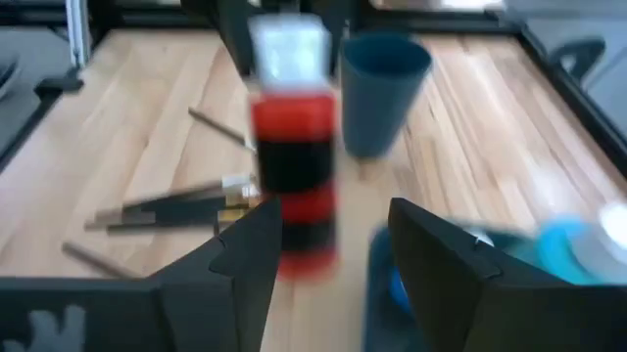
The physical width of the cup comes out to 7 cm.
The overall length of the cup works out to 12 cm.
